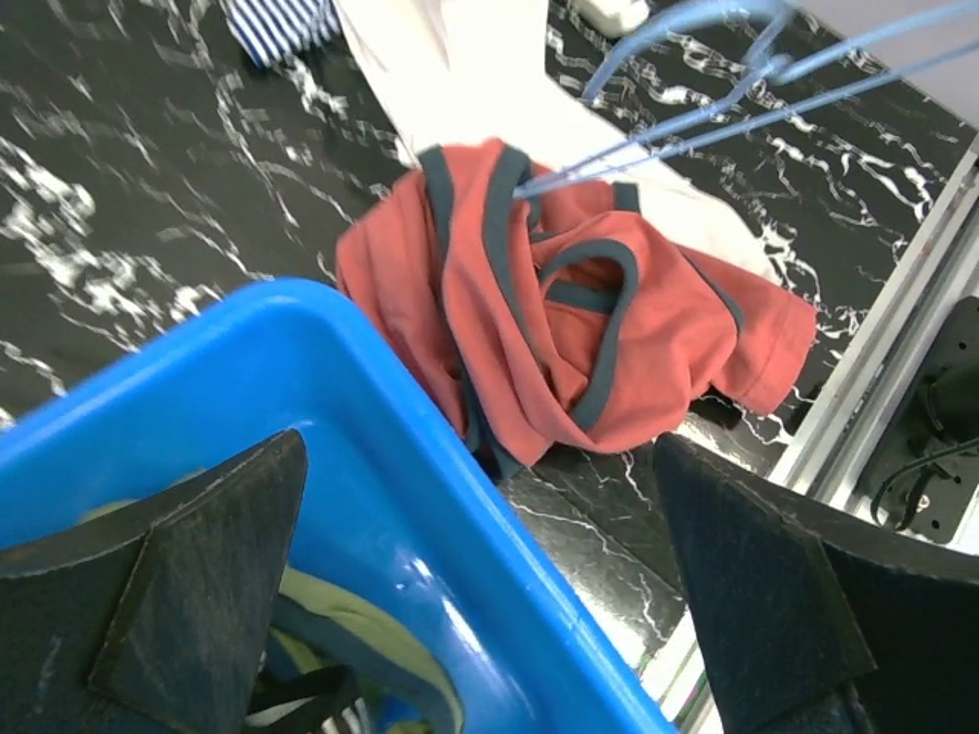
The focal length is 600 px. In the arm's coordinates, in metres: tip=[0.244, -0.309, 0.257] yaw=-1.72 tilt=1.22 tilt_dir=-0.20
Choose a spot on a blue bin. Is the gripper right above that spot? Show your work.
Blue bin: pixel (406, 526)
Spot straight below the gripper: (451, 514)
Offset right in the picture ≈ -0.022 m
Offset up in the picture ≈ 0.005 m, ignoring height (the point only appears below the landing spot because of the viewpoint)
Picture right, in the arm's axes = (cos(yaw), sin(yaw)) = (cos(-1.72), sin(-1.72)) = (-0.149, -0.989)
Picture up, in the arm's axes = (-sin(yaw), cos(yaw)) = (0.989, -0.149)
Move = offset right × picture right + offset up × picture up = -0.022 × (-0.149, -0.989) + 0.005 × (0.989, -0.149) = (0.008, 0.021) m
New position = tip + move = (0.244, -0.309) + (0.008, 0.021) = (0.252, -0.288) m
Distance to move = √(0.008² + 0.021²) = 0.022 m
Lined up (within 0.02 m)? 0.022 ≥ 0.02, so no
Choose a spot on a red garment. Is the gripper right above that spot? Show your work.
Red garment: pixel (589, 328)
Spot straight below the gripper: (451, 514)
Offset right in the picture ≈ 0.084 m
Offset up in the picture ≈ 0.120 m
Picture right, in the arm's axes = (cos(yaw), sin(yaw)) = (cos(-1.72), sin(-1.72)) = (-0.149, -0.989)
Picture up, in the arm's axes = (-sin(yaw), cos(yaw)) = (0.989, -0.149)
Move = offset right × picture right + offset up × picture up = 0.084 × (-0.149, -0.989) + 0.120 × (0.989, -0.149) = (0.106, -0.101) m
New position = tip + move = (0.244, -0.309) + (0.106, -0.101) = (0.350, -0.410) m
Distance to move = √(0.106² + (-0.101)²) = 0.146 m
Lined up (within 0.02 m)? 0.146 ≥ 0.02, so no
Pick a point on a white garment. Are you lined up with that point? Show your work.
White garment: pixel (453, 68)
Spot straight below the gripper: (451, 514)
Offset right in the picture ≈ -0.005 m
Offset up in the picture ≈ 0.330 m
Picture right, in the arm's axes = (cos(yaw), sin(yaw)) = (cos(-1.72), sin(-1.72)) = (-0.149, -0.989)
Picture up, in the arm's axes = (-sin(yaw), cos(yaw)) = (0.989, -0.149)
Move = offset right × picture right + offset up × picture up = -0.005 × (-0.149, -0.989) + 0.330 × (0.989, -0.149) = (0.327, -0.044) m
New position = tip + move = (0.244, -0.309) + (0.327, -0.044) = (0.571, -0.353) m
Distance to move = √(0.327² + (-0.044)²) = 0.330 m
Lined up (within 0.02 m)? 0.330 ≥ 0.02, so no
